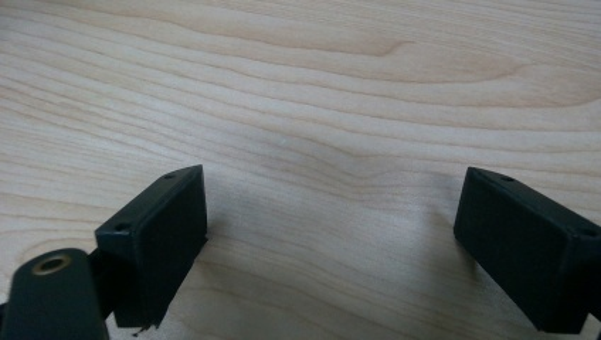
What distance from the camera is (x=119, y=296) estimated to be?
0.200 feet

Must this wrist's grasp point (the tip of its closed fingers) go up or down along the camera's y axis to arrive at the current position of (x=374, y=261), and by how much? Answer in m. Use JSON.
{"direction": "down", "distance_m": 0.022}

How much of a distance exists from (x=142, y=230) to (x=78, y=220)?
6.2 centimetres

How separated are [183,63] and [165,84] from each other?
1.4cm

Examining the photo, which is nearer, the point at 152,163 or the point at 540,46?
the point at 152,163

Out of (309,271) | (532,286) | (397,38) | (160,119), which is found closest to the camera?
(532,286)

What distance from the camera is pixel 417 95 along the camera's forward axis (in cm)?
12.6

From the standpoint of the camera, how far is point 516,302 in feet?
0.225

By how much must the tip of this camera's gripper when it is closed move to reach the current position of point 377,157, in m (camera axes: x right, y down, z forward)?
(0.020, -0.011, 0.001)

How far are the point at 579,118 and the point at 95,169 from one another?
0.186 m

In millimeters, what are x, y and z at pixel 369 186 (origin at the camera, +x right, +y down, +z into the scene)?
(24, 6, 108)

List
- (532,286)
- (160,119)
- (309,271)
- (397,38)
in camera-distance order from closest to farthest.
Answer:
(532,286) → (309,271) → (160,119) → (397,38)

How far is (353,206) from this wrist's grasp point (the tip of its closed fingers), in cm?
1.4

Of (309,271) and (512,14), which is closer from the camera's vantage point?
(309,271)

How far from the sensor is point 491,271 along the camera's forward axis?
0.248 feet

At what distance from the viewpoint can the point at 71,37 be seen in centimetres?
14.5

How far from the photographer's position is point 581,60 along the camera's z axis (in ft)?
0.442

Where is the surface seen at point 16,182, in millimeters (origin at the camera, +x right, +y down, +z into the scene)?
(-102, 4, 110)

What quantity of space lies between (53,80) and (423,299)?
168 mm

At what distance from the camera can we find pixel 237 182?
109mm

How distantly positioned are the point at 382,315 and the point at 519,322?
0.039 m

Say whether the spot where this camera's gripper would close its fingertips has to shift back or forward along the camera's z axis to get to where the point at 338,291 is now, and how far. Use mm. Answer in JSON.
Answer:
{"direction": "back", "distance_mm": 21}

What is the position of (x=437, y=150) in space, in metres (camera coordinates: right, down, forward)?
(0.051, -0.007, 0.114)

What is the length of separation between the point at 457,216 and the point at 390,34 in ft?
0.299

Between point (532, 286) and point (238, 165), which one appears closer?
point (532, 286)

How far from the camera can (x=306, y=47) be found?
14.1cm

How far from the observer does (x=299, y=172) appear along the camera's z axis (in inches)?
4.36
